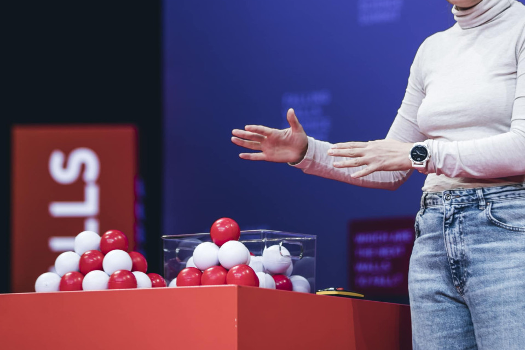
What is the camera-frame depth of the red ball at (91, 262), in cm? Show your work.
Edge pixels: (78, 262), (102, 262)
True size across the view: about 5.3 cm
Size in the image = 102 - 78 = 24 px
Focal length: about 3900 px
Depth = focal length * true size / size in the image = 3900 * 5.3 / 24 = 861.2 cm
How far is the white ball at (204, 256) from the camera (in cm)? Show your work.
Edge pixels: (204, 242), (204, 270)
True size across the view: about 6.3 cm
Size in the image = 270 - 242 = 28 px
Depth = focal length * true size / size in the image = 3900 * 6.3 / 28 = 877.5 cm
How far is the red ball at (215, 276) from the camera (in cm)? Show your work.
Edge pixels: (201, 276), (226, 275)
True size across the view: about 5.5 cm
Size in the image = sqrt((226 - 201)^2 + (276 - 275)^2) = 25 px
Depth = focal length * true size / size in the image = 3900 * 5.5 / 25 = 858.0 cm
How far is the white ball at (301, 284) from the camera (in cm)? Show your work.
Edge pixels: (290, 276), (310, 292)
True size across the view: about 5.8 cm
Size in the image = sqrt((310 - 290)^2 + (292 - 276)^2) = 26 px
Depth = focal length * true size / size in the image = 3900 * 5.8 / 26 = 870.0 cm
